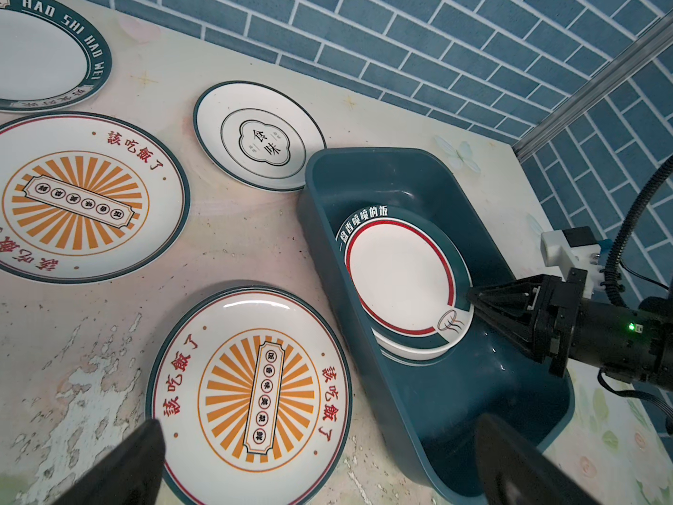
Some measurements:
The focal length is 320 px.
Measured against the teal-lettered plate near <408, 272>, does the top plate near <260, 135> sit left or right in the frame?
left
In the picture, do the jaws of the gripper sit to the left or to the right of the glossy teal plastic bin near <430, 401>?
left
In image coordinates, must the glossy teal plastic bin near <430, 401> move up or down to reach the top plate near <260, 135>?
up
